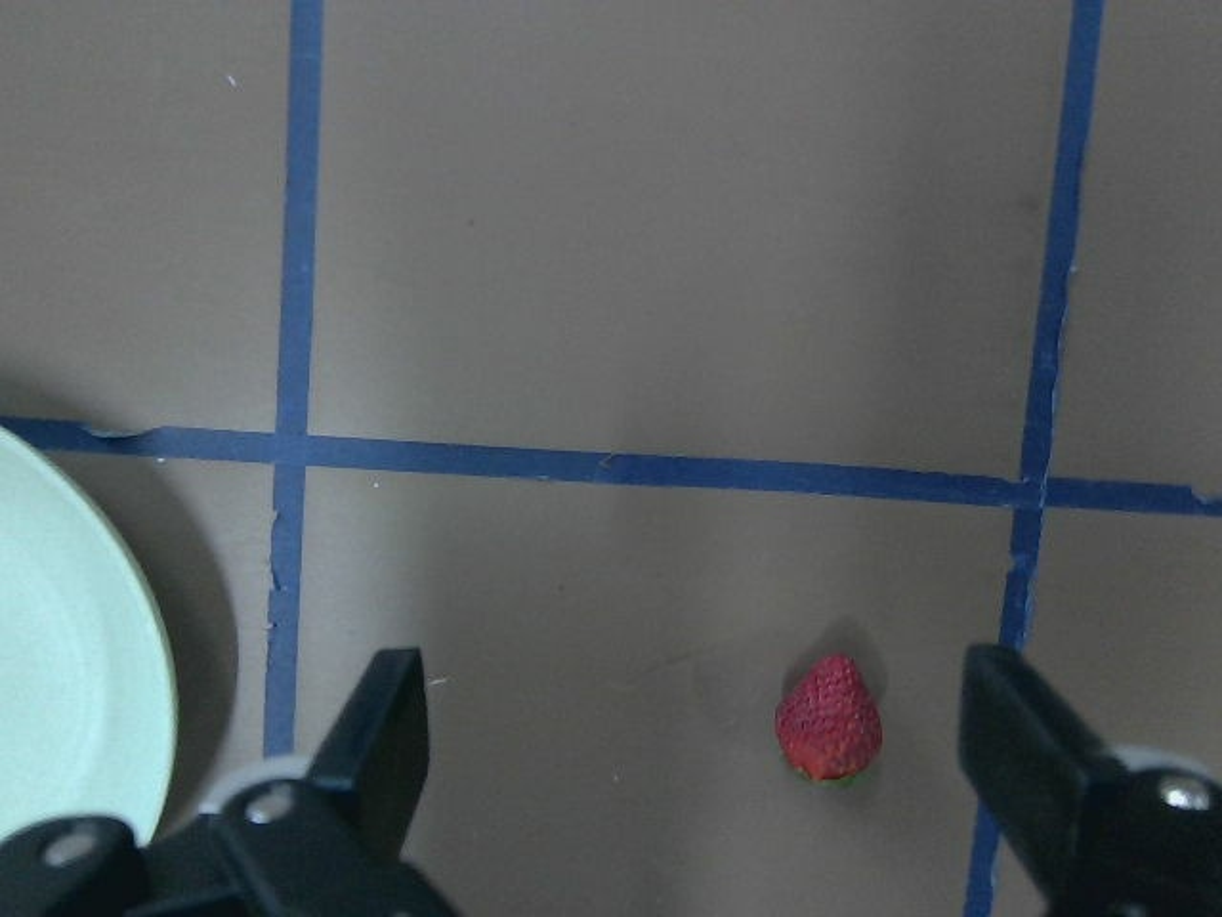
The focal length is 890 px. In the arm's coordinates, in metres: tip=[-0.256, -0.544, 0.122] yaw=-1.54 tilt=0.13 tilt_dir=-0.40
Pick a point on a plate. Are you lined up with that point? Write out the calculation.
Plate: pixel (86, 667)
Where the gripper would land: (651, 539)
Error right in the image ≈ -0.176 m
Error up in the image ≈ -0.036 m
Image right, in the arm's axes = (cos(yaw), sin(yaw)) = (cos(-1.54), sin(-1.54)) = (0.031, -1.000)
Image up, in the arm's axes = (-sin(yaw), cos(yaw)) = (1.000, 0.031)
Move = error right · image right + error up · image up = -0.176 · (0.031, -1.000) + (-0.036) · (1.000, 0.031) = (-0.041, 0.175) m
Goal = tip + move = (-0.256, -0.544) + (-0.041, 0.175) = (-0.297, -0.369) m
Length of the move = √((-0.041)² + 0.175²) = 0.180 m
Lined up (within 0.02 m)? 0.180 ≥ 0.02, so no
